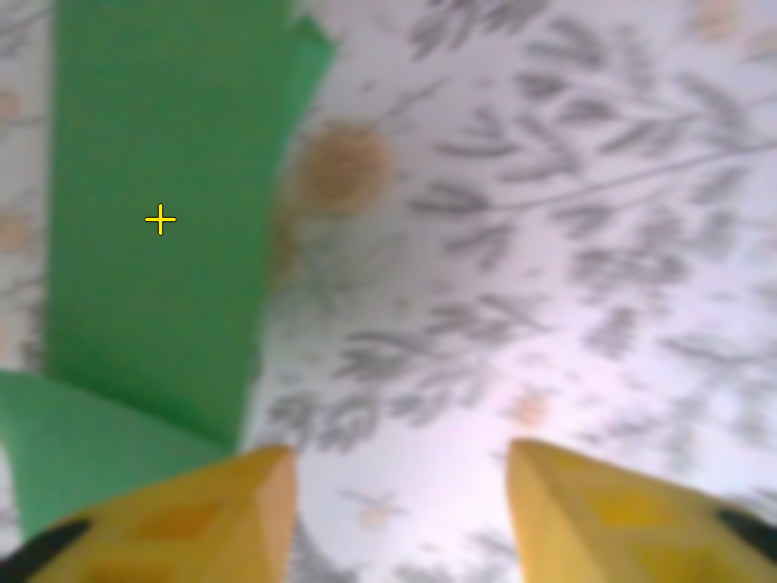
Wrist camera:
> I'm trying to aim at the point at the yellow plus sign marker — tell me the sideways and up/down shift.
Left 7.9 centimetres, up 2.6 centimetres
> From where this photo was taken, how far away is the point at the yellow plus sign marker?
15.5 centimetres
